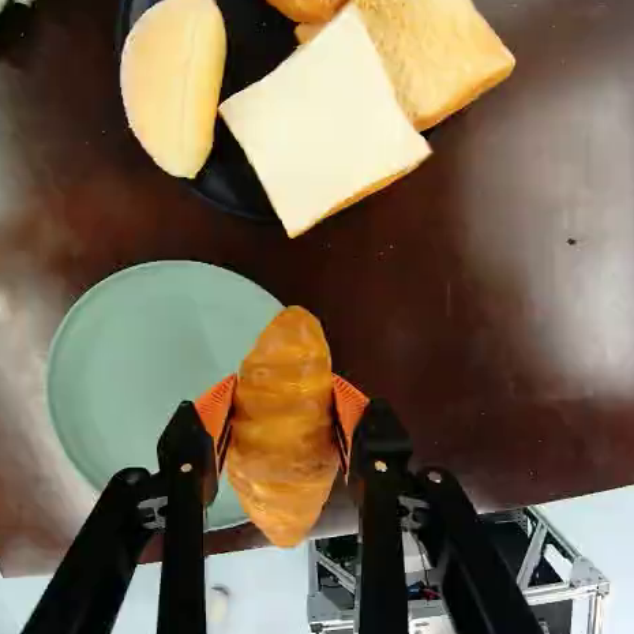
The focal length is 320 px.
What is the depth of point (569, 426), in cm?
29.2
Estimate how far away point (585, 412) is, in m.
0.289
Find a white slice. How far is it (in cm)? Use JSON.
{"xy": [327, 124], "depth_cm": 21.8}
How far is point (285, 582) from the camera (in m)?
1.285
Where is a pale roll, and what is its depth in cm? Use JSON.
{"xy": [173, 86], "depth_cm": 20.5}
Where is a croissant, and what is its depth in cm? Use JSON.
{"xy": [285, 453], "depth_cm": 15.7}
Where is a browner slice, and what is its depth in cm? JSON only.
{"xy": [436, 52], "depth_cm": 21.1}
